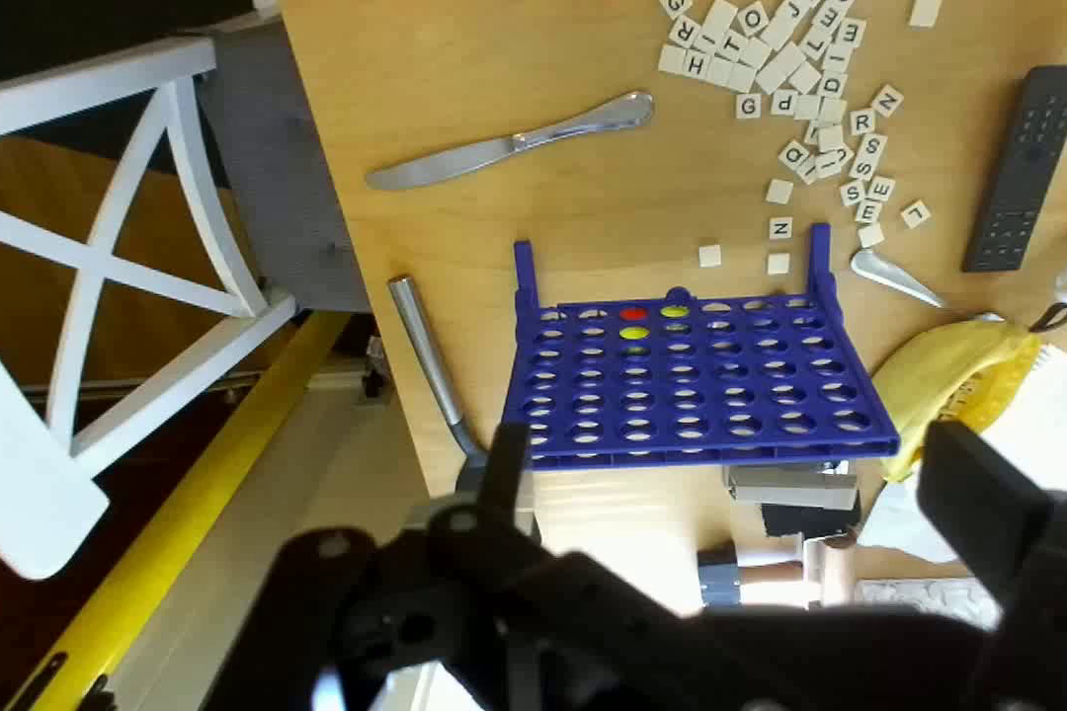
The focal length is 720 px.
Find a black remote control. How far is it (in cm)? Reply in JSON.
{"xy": [1027, 168], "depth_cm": 58.6}
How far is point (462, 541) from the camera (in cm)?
11.1
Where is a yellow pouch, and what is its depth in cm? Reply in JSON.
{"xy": [929, 379], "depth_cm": 68.6}
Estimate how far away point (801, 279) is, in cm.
67.6
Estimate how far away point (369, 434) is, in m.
1.553
